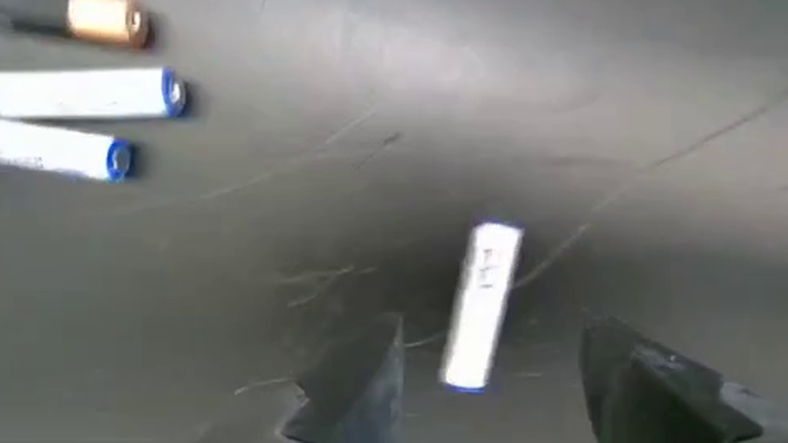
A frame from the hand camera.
<question>Calling sorted(objects, key=lambda o: o.y) on pixel coordinates with y pointing down, which is first, the slim battery seen at 489,265 or the copper-and-dark battery seen at 75,12?</question>
<answer>The copper-and-dark battery.</answer>
<question>Which direction, left or right from the camera's perspective, does the copper-and-dark battery seen at 75,12 travel if someone pushes it directly away from the slim battery seen at 489,265?</question>
<answer>Left.</answer>
